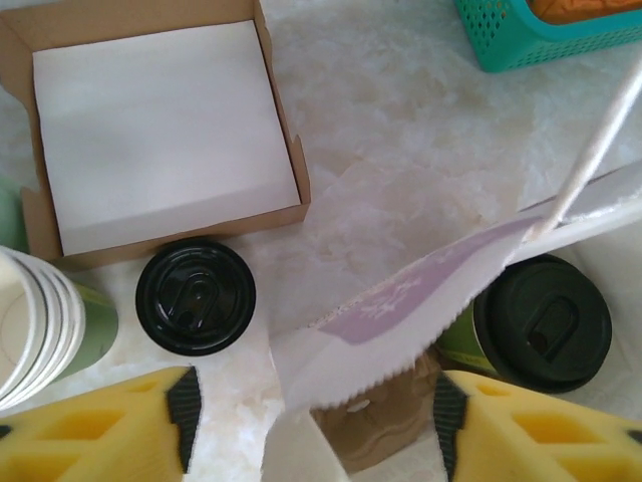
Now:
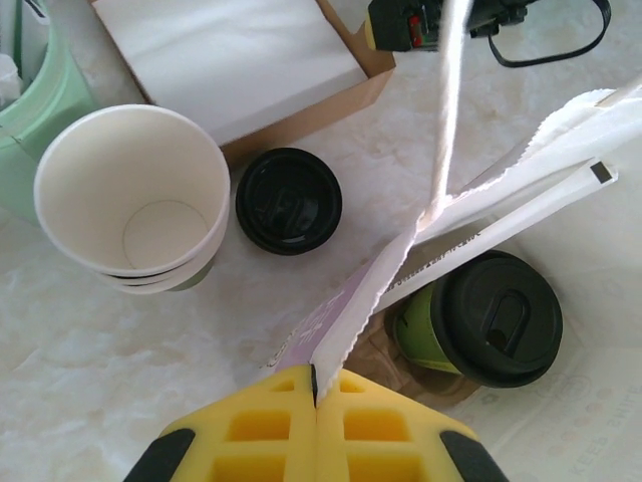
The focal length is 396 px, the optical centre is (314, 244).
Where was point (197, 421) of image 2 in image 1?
on the gripper
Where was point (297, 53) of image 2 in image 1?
[255, 136]
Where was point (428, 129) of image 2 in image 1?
[395, 231]
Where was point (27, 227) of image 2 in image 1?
out of view
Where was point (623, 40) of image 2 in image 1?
out of view
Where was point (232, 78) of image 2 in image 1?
[176, 161]
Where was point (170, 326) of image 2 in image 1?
hidden
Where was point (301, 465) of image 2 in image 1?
on the gripper
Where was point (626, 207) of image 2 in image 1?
out of view
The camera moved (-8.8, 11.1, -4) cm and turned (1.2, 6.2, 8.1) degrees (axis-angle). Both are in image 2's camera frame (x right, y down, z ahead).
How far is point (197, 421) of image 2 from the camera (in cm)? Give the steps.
Same point in image 1: it moves with the camera, so can't triangulate
Depth by eye ≈ 6.7 cm
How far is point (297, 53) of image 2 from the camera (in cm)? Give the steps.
Same point in image 1: (255, 136)
Lens distortion: small
With the camera's turn undone = (255, 136) rotated by (-1.2, -6.2, -8.1) degrees = (196, 155)
Disparity in y = 155 − 53 = 102 px
Pixels from centre = 155 − 244 = -89 px
Depth = (focal length × move down − pixels from centre × move ahead) ÷ disparity = (396 × 11.1 − (-89) × (-4)) ÷ 102 = (4395.6 − 356) ÷ 102 = 4039.6 ÷ 102 = 39.6 cm
